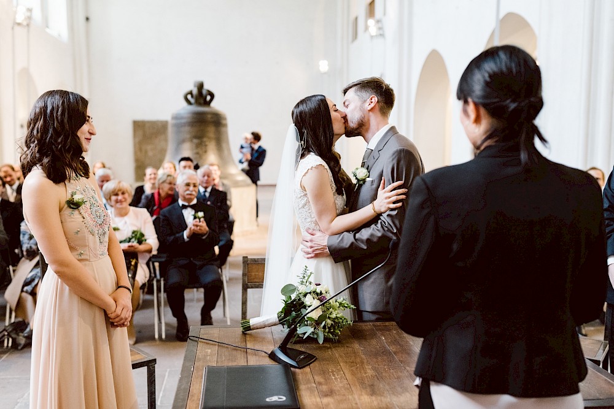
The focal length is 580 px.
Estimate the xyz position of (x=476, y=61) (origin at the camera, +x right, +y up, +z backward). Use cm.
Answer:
(36, 30, -122)

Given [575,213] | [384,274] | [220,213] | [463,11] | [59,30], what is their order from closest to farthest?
1. [575,213]
2. [384,274]
3. [220,213]
4. [463,11]
5. [59,30]

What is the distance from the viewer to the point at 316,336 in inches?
90.2

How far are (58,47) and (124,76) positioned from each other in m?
2.74

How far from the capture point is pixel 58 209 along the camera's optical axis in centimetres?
225

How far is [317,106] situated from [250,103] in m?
16.1

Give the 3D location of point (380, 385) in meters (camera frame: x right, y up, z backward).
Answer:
(0.24, -0.59, -1.89)

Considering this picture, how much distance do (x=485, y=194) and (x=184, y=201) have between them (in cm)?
480

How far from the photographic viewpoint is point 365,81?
2.80 m

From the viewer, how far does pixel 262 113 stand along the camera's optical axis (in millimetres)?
18516

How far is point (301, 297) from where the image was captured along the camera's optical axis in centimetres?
231

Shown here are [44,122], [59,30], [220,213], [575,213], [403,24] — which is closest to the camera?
[575,213]

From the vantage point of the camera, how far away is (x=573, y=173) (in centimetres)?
125

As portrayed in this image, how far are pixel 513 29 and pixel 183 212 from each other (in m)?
5.14

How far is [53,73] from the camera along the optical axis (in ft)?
48.9

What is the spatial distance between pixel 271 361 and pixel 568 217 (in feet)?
4.13

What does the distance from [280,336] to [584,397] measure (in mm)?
1154

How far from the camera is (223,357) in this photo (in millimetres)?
2172

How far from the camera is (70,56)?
1645 cm

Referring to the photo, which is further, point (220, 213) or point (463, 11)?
point (463, 11)

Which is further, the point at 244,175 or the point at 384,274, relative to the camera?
the point at 244,175

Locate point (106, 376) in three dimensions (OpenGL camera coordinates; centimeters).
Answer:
(-82, -71, -238)

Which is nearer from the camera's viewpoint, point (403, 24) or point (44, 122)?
point (44, 122)
